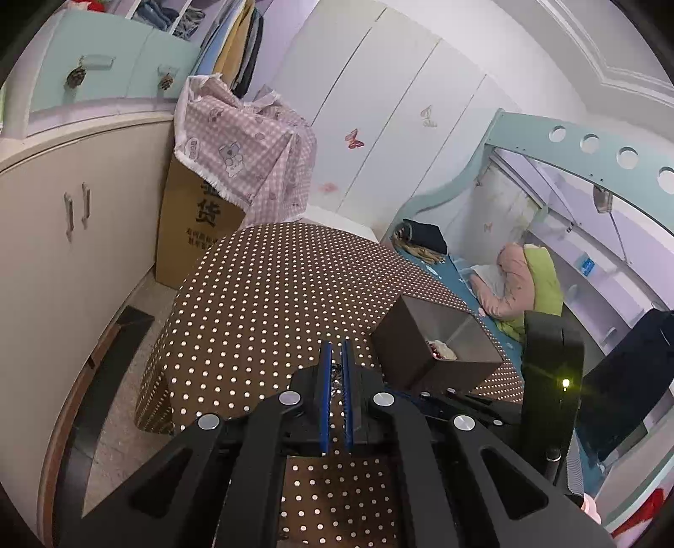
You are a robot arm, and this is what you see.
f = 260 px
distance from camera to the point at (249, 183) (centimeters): 79
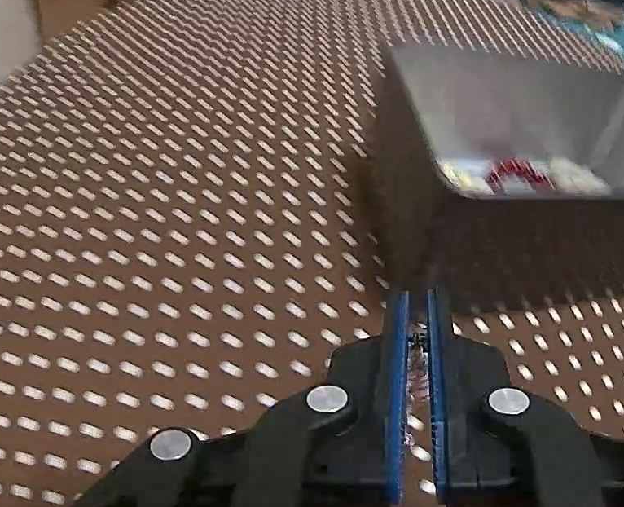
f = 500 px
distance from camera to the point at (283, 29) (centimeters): 34
